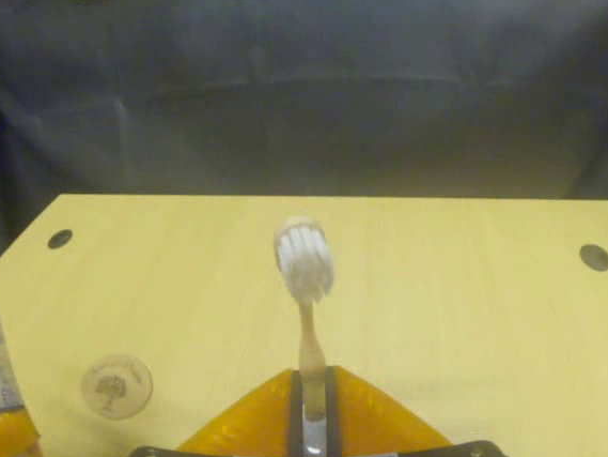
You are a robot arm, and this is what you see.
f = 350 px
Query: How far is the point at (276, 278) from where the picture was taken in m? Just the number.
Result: 0.416
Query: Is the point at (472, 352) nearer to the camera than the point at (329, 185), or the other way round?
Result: point at (472, 352)
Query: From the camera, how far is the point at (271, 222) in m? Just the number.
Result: 0.509
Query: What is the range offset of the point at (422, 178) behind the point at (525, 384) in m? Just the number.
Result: 0.262
